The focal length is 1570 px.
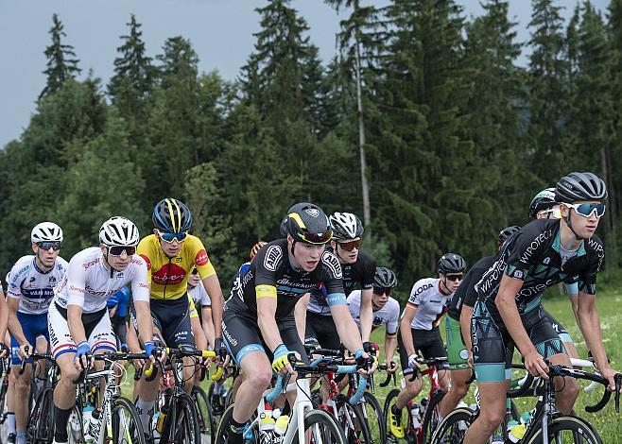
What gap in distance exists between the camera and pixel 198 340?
21125 mm

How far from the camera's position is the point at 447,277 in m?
17.7

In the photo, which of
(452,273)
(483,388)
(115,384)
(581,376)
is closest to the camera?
(581,376)

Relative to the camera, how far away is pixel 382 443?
1565 centimetres

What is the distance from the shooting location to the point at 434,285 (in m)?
18.7

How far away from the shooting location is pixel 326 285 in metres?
13.1

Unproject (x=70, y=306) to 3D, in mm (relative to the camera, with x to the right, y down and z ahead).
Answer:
(-2242, 788, 14617)

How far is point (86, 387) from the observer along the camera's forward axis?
47.8 ft

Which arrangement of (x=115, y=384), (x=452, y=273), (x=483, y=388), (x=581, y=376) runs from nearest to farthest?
1. (x=581, y=376)
2. (x=483, y=388)
3. (x=115, y=384)
4. (x=452, y=273)

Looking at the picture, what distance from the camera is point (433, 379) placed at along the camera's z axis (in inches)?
722

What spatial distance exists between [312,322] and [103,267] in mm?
3572

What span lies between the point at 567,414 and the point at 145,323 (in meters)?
4.70

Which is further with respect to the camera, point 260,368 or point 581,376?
point 260,368

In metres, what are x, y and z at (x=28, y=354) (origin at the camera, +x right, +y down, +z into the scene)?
(-3.05, 1.44, 16.95)

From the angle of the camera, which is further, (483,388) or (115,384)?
(115,384)

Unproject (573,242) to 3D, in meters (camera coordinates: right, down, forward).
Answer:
(1.76, 0.14, 10.51)

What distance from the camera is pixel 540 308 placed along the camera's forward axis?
12.6 m

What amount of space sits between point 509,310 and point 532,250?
0.43m

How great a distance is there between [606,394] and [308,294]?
559 cm

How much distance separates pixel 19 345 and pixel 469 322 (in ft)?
23.7

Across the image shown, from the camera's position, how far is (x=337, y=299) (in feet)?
42.3

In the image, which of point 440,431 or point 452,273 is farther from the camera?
point 452,273

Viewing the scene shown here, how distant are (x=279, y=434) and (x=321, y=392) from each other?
355cm
